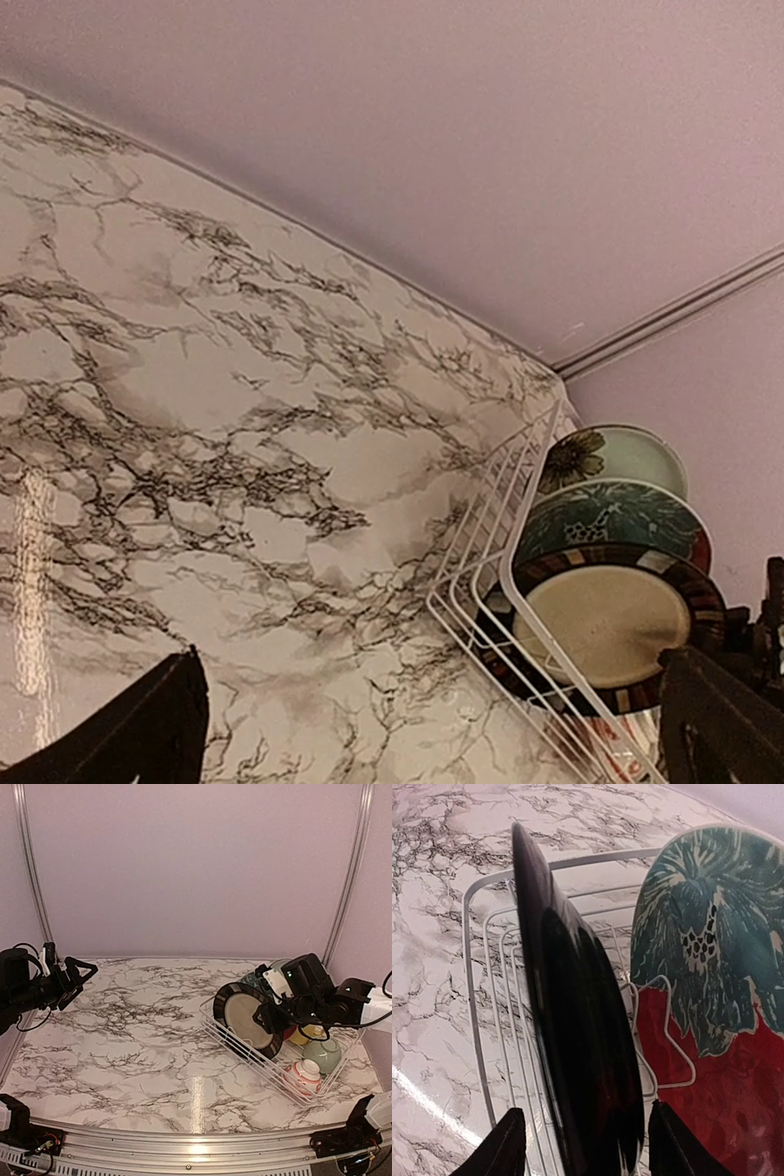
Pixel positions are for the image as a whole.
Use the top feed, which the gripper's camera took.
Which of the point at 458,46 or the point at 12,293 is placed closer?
the point at 12,293

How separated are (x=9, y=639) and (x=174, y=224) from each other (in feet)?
1.14

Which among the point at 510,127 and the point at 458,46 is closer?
the point at 458,46

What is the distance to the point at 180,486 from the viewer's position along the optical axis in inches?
13.60

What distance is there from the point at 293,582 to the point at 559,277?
0.59 m

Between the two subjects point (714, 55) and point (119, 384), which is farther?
point (714, 55)

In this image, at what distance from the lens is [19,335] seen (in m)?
0.30

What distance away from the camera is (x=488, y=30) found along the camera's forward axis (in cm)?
42.0

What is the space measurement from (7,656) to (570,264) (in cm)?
77.0

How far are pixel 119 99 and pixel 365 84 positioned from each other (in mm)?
229

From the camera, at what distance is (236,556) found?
13.88 inches

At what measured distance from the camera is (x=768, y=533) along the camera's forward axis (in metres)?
0.69

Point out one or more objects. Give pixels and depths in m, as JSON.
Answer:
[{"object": "pale green plate", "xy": [621, 460], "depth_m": 0.594}]

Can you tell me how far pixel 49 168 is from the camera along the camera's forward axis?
35.7 centimetres

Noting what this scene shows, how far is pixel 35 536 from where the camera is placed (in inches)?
10.16

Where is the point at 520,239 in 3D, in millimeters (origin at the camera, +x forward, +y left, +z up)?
(686, -165, 200)

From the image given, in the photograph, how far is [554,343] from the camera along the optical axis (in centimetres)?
94.4

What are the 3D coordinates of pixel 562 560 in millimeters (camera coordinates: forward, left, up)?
(406, -134, -133)
